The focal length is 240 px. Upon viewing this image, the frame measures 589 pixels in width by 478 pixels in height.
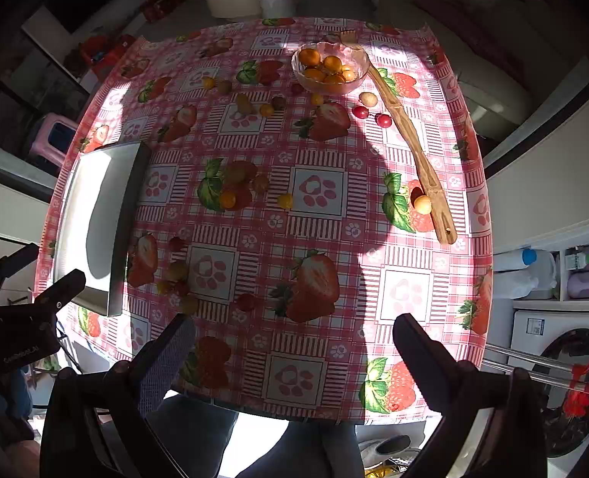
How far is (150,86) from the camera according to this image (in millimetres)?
385

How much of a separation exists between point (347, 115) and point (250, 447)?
1211 mm

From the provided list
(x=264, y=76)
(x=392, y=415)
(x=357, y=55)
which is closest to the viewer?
(x=392, y=415)

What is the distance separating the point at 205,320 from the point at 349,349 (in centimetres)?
18.5

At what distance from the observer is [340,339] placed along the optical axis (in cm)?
26.1

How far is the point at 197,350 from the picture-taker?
10.61 inches

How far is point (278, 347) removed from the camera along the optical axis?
26.4cm

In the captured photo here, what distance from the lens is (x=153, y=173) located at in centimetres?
32.7

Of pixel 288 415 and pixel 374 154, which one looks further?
pixel 374 154

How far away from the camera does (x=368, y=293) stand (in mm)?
270

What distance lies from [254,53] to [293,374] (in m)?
0.569

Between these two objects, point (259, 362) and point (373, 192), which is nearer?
point (259, 362)

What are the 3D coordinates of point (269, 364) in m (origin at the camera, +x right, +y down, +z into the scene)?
(-0.031, 0.155, 0.261)

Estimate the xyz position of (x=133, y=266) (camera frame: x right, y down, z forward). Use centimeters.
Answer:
(-24.9, 4.0, 30.1)

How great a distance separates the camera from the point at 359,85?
0.304 meters

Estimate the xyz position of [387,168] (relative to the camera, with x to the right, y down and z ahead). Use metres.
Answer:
(0.128, -0.098, 0.297)

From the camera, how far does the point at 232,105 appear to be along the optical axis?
1.123 feet

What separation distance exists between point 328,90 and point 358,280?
275mm

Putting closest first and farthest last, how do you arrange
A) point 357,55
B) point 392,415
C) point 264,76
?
point 392,415 → point 357,55 → point 264,76

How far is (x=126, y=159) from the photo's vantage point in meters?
0.339

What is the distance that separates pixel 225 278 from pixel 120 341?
226 mm

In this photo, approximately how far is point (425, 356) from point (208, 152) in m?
0.358

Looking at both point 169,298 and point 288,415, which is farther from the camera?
point 169,298
